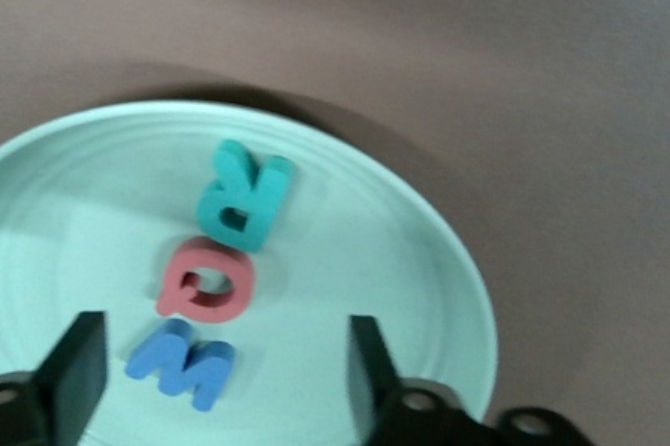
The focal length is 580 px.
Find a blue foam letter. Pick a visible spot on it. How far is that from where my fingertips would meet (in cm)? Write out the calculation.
Where the fingertips would meet: at (226, 357), depth ≈ 16.4 cm
Blue foam letter: at (240, 205), depth ≈ 19.0 cm
Forward = object depth - fingertip depth = 19.0 - 16.4 = 2.6 cm
Right of the fingertips ≈ 0.3 cm
Down from the fingertips ≈ -4.0 cm
Distance = sqrt(forward^2 + right^2 + down^2) = sqrt(2.6^2 + 0.3^2 + (-4.0)^2) = 4.8 cm
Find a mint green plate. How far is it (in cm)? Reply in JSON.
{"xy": [68, 222], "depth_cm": 20.7}
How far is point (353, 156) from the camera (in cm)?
16.0
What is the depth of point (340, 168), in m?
0.18
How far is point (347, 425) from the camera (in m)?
0.23
